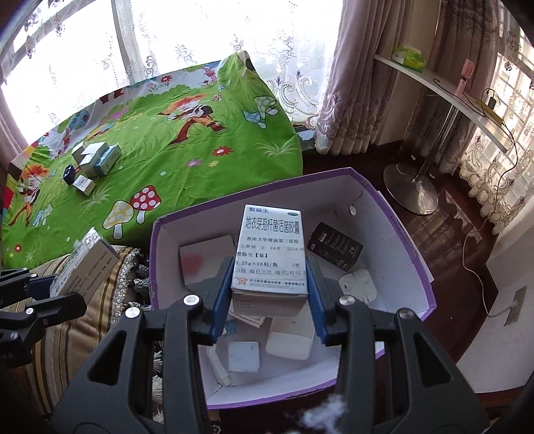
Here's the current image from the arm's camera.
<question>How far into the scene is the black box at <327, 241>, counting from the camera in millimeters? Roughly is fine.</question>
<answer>304</answer>
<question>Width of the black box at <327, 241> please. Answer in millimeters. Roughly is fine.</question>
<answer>48</answer>
